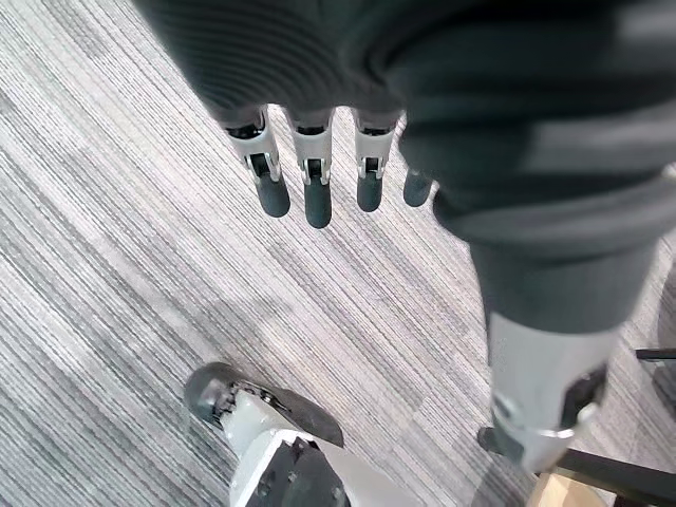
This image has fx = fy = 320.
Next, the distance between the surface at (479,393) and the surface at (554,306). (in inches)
18.4 inches
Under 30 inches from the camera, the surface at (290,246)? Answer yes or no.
Yes
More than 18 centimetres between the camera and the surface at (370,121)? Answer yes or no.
No
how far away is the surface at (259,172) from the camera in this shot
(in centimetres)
13.7 centimetres
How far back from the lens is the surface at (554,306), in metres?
0.051 metres
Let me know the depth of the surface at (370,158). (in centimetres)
15.2 centimetres
